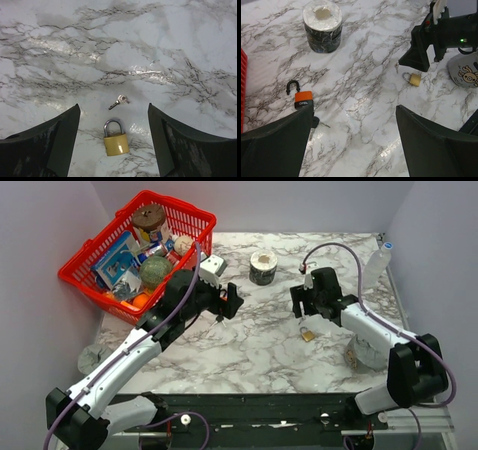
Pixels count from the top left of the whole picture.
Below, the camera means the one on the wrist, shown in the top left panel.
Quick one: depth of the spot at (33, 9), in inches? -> 8.6 inches
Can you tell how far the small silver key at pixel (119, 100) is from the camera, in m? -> 0.232 metres
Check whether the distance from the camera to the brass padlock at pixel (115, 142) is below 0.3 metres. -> yes
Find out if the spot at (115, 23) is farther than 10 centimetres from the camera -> yes
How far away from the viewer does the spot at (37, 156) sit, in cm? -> 7.3 centimetres
